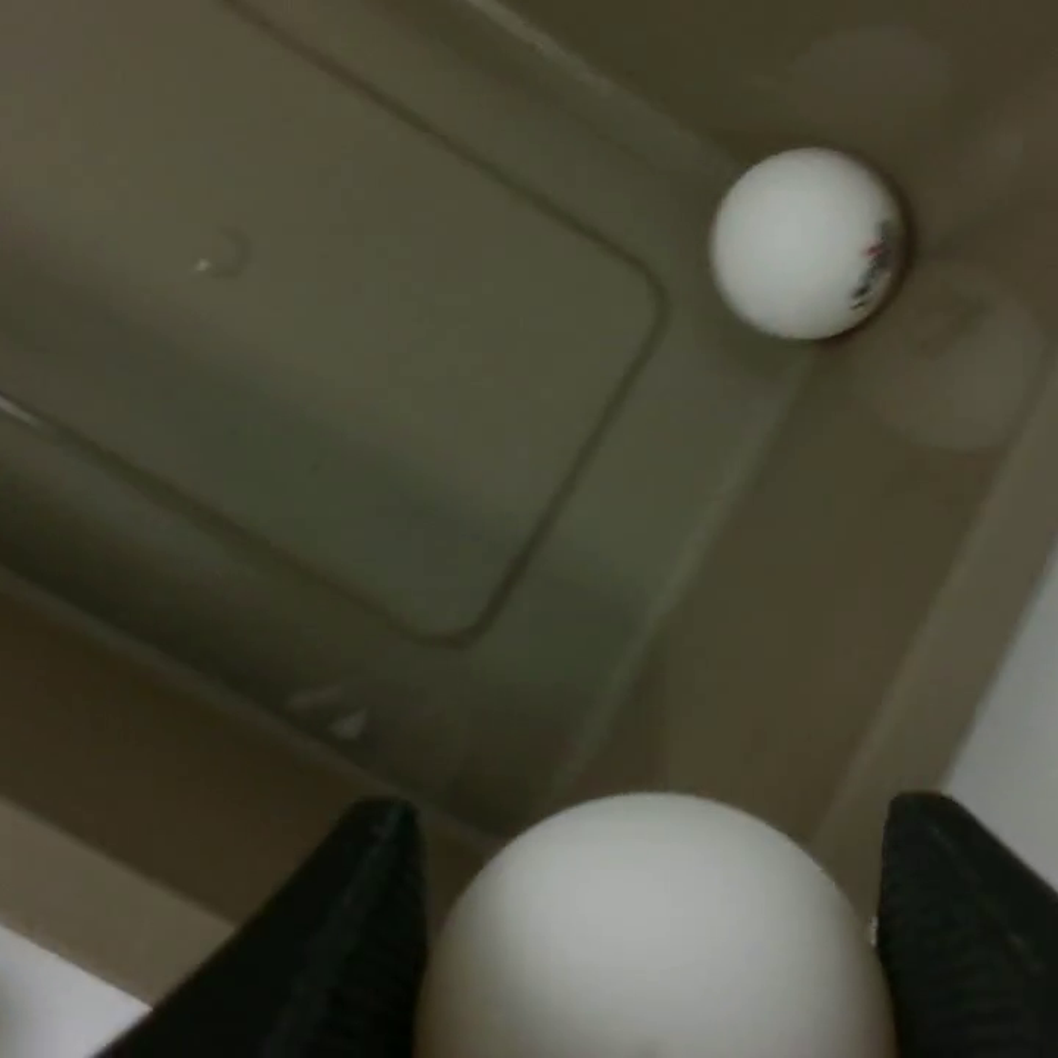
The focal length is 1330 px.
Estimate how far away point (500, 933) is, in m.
0.103
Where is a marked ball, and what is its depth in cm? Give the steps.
Position in the image: (807, 244)
Edges: (737, 315), (878, 174)
Apparent size = √((878 − 737)² + (315 − 174)²) = 199 px
Physical size ≈ 4.0 cm
Distance from the camera = focal length × physical size / apparent size = 1330 × 4.0 / 199 = 26.7 cm
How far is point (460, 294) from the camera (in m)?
0.289
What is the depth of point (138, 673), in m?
0.261
